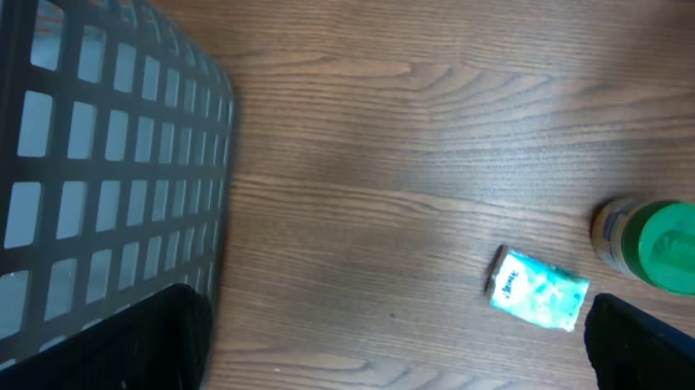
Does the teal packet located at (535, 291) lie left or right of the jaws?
right
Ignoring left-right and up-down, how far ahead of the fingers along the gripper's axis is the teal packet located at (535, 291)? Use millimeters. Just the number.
191
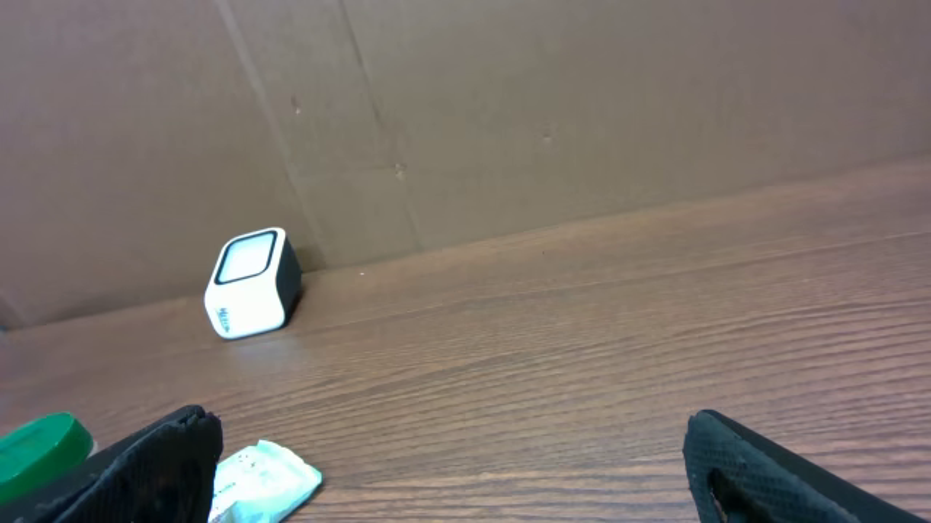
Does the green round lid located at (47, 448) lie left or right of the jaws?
left
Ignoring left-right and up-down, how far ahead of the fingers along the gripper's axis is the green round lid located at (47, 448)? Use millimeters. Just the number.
157
